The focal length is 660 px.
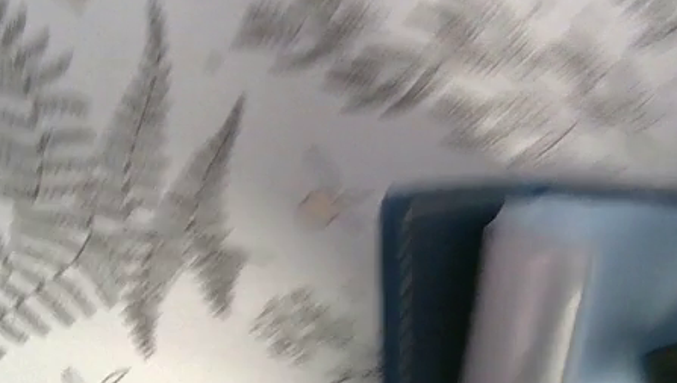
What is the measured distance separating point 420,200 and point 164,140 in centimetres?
6.1

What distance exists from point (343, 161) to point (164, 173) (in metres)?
0.04

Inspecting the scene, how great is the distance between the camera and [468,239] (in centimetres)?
16.0

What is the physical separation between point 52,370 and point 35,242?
0.03 metres

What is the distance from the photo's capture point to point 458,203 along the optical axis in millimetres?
159

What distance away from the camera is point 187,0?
0.14 meters

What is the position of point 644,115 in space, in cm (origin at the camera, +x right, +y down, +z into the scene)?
(7.9, -1.9, 16.4)

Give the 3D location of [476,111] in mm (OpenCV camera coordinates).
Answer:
(34, -19, 157)

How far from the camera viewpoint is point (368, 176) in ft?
0.51

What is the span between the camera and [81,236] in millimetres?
148

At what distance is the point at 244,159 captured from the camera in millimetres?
151

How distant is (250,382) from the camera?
15.7 cm

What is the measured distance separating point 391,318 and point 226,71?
70mm

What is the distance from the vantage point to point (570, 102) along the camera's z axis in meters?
0.16

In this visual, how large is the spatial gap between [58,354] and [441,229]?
92 mm

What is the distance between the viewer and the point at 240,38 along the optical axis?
0.484 ft

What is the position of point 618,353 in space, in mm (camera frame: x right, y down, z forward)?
(71, 41, 163)
